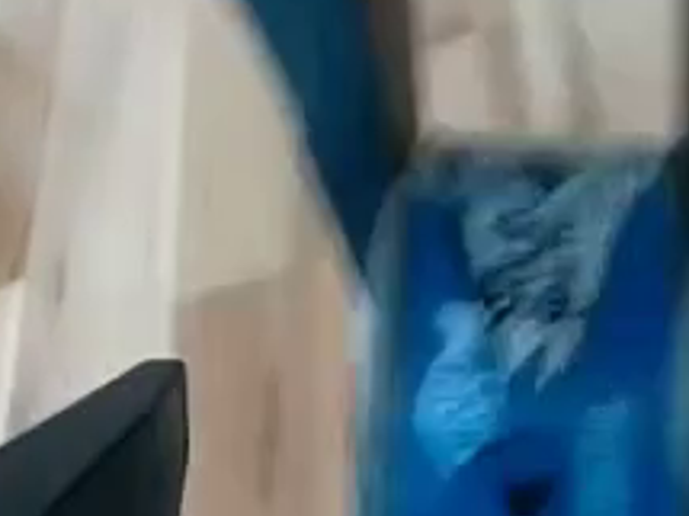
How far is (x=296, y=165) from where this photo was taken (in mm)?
241

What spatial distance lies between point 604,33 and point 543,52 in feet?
0.045

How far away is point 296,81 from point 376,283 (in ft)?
0.080

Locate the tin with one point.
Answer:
(533, 450)

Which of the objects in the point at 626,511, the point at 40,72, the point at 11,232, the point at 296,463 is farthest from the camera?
the point at 40,72

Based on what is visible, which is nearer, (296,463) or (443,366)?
(443,366)

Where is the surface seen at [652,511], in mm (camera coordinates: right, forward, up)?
(28, 95, -23)

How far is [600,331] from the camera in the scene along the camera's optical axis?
0.325 feet

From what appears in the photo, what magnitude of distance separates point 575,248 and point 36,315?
0.588ft

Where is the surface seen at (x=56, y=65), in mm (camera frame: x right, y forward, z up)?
(-83, 300, 56)

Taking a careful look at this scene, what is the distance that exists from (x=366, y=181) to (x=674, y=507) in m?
0.048

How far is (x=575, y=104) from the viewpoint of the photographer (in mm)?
216

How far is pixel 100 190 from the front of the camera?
0.871 feet

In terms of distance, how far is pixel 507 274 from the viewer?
10.4cm

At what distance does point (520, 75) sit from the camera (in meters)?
0.226

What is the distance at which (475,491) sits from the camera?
9.8 centimetres

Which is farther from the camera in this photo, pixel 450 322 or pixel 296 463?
pixel 296 463

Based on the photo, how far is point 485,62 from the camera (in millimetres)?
232
